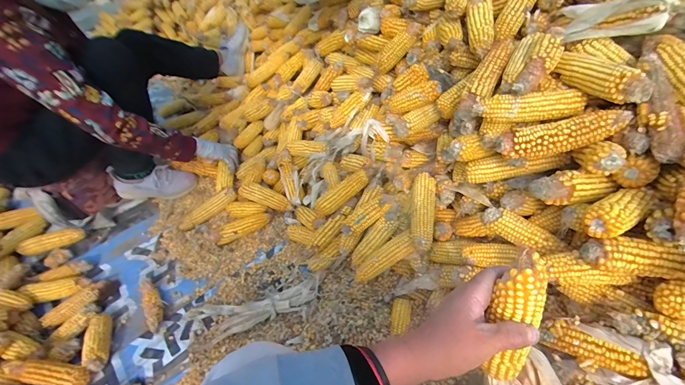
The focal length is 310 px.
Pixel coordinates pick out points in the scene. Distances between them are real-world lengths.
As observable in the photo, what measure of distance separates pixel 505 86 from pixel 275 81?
33.44 inches

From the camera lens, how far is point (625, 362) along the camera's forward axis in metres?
0.42

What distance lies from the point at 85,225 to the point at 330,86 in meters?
0.92

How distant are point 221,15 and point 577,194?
5.240 ft

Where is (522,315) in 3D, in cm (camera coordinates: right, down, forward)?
(16.3, 11.1, 28.1)

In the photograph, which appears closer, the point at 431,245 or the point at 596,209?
the point at 596,209

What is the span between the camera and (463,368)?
278 millimetres

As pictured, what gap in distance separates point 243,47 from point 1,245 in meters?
1.11

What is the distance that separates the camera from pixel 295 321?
756 mm

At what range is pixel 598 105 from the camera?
50.5cm

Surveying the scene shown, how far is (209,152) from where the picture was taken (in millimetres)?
1006

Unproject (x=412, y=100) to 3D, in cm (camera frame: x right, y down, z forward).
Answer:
(15.8, -20.8, 70.7)

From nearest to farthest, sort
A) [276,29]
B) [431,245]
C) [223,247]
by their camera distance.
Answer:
[431,245], [223,247], [276,29]

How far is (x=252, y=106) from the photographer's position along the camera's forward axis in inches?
45.51

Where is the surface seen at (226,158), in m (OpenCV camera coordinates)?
(-0.380, -0.112, 1.020)

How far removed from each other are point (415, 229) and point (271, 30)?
107.1 cm

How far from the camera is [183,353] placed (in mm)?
736

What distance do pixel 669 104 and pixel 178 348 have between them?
102.8 cm

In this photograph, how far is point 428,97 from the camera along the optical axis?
0.69 metres

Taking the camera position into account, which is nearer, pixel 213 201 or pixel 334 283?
pixel 334 283

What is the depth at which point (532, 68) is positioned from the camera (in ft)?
1.66

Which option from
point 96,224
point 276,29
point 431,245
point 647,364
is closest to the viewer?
point 647,364
